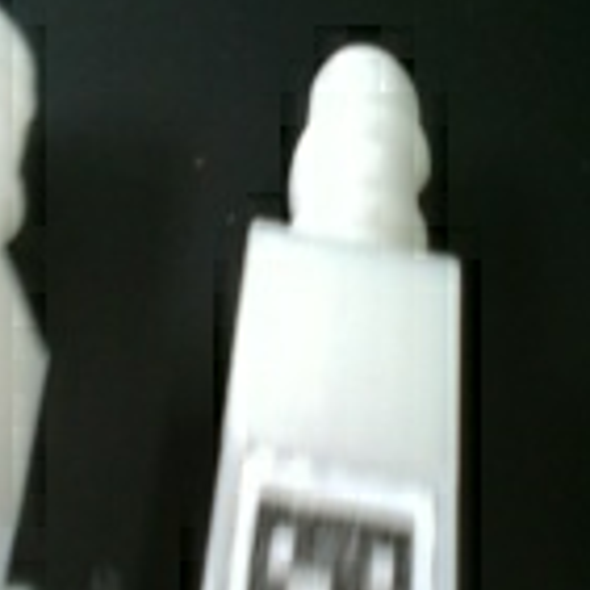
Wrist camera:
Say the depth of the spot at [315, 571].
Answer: 0.081 metres
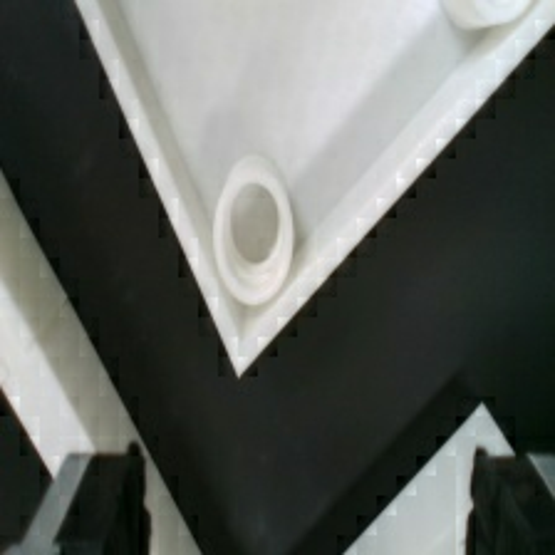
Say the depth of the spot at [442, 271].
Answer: 0.191 metres
